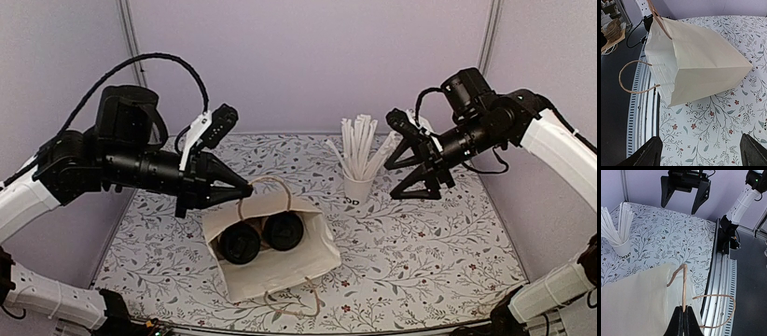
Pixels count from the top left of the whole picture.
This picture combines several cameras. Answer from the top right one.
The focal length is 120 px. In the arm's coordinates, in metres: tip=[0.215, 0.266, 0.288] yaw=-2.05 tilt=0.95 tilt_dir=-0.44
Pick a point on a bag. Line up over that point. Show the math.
Bag: at (694, 62)
Spot straight below the gripper: (705, 141)
Error right in the picture ≈ -0.010 m
Error up in the picture ≈ 0.131 m
Picture right, in the arm's axes = (cos(yaw), sin(yaw)) = (cos(-2.05), sin(-2.05)) = (-0.461, -0.887)
Picture up, in the arm's axes = (-sin(yaw), cos(yaw)) = (0.887, -0.461)
Move = error right × picture right + error up × picture up = -0.010 × (-0.461, -0.887) + 0.131 × (0.887, -0.461) = (0.121, -0.052) m
Target = tip + move = (0.215, 0.266) + (0.121, -0.052) = (0.336, 0.214) m
Distance to move = √(0.121² + (-0.052)²) = 0.132 m
Lined up already (within 0.02 m)? 0.132 ≥ 0.02, so no
